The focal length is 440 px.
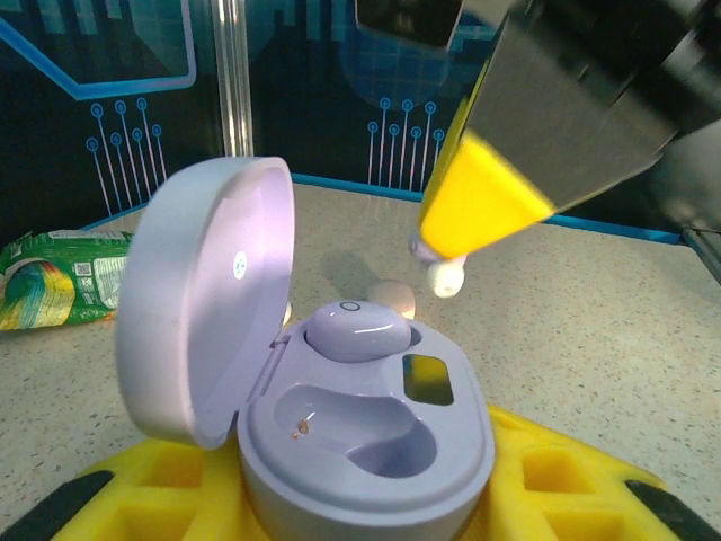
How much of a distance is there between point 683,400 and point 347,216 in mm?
417

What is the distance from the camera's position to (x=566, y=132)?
0.123 metres

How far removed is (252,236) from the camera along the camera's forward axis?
88mm

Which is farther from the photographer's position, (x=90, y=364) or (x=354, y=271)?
(x=354, y=271)

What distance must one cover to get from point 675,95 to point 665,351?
0.309 m

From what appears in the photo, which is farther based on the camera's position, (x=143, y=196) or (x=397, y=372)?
(x=143, y=196)

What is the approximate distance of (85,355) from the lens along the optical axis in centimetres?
32.6

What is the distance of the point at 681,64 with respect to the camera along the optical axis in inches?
4.73

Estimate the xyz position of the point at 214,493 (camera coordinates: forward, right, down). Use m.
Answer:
(0.057, -0.019, 0.029)

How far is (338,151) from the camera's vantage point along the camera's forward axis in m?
0.761

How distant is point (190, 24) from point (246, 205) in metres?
0.727

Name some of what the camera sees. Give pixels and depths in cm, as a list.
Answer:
- lid (203, 293): 6.9 cm
- case (462, 445): 6.1 cm

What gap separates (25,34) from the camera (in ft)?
1.513

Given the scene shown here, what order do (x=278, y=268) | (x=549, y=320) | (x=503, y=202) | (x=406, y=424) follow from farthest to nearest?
(x=549, y=320) > (x=503, y=202) > (x=278, y=268) > (x=406, y=424)

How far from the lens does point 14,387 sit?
0.294 meters

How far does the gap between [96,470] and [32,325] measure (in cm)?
34.1

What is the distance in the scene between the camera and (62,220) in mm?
537

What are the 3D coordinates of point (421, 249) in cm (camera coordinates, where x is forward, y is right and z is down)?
(15.3, 2.1, -0.7)
